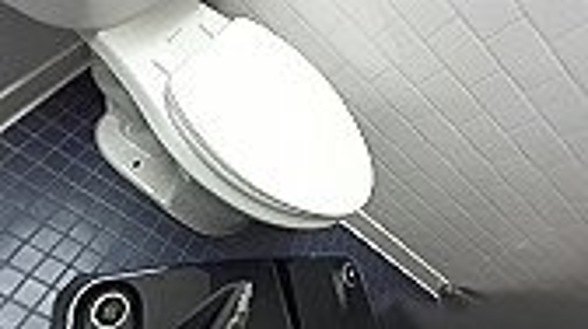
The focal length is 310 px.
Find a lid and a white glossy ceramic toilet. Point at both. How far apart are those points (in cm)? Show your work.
Lid: pixel (257, 106), depth ≈ 56.9 cm
White glossy ceramic toilet: pixel (229, 120), depth ≈ 52.4 cm
Difference across the image ≈ 5.4 cm
Depth difference = 56.9 − 52.4 = 4.5 cm
Total distance = √(difference across the image² + depth difference²) = √(5.4² + 4.5²) = 7.0 cm
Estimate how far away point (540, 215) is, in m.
0.88
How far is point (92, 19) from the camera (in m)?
0.47
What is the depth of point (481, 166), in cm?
82.8
